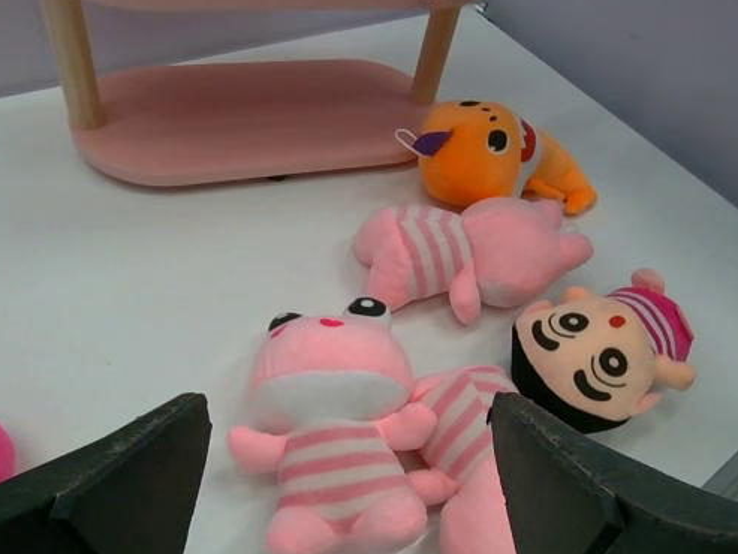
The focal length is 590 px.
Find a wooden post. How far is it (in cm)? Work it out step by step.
Position in the image: (60, 6)
Edge pixels: (54, 56), (90, 49)
Span in pixels = √((90 - 54)² + (56 - 49)²) = 37 px
Real span ≈ 3.0 cm
Depth = focal length · real span / span in pixels = 590 · 3.0 / 37 = 47.8 cm
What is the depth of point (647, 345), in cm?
43.7
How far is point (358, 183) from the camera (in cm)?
61.5
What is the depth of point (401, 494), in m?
0.355
